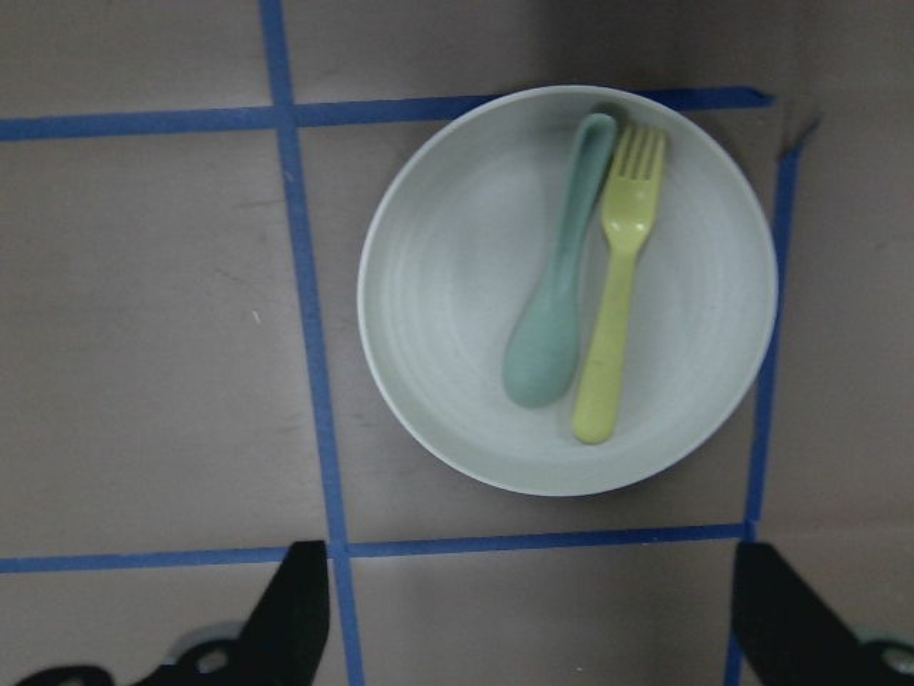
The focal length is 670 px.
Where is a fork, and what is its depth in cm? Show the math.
Pixel: (633, 182)
Edges: (594, 444), (641, 124)
Span in the image = √((641 − 594)² + (444 − 124)²) = 323 px
Actual span ≈ 16.5 cm
Distance = focal length × actual span ÷ span in the image = 670 × 16.5 ÷ 323 = 34.2 cm
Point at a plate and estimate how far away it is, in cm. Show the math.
Pixel: (459, 243)
Edges: (359, 290), (776, 290)
Span in the image = 776 − 359 = 417 px
Actual span ≈ 20.3 cm
Distance = focal length × actual span ÷ span in the image = 670 × 20.3 ÷ 417 = 32.6 cm
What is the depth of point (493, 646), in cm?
42.6
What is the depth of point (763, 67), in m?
0.314
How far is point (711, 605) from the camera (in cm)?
42.0
